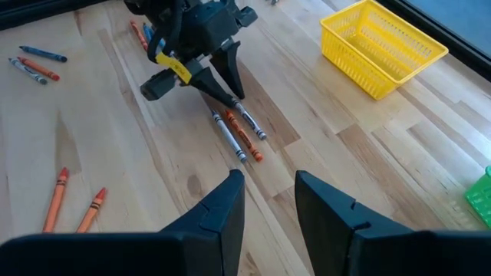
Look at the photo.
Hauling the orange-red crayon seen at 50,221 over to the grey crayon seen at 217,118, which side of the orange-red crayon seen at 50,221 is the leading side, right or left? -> right
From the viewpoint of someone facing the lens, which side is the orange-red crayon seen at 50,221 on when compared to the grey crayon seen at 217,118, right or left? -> right
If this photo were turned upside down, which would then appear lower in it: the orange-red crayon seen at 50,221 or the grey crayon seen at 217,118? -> the grey crayon
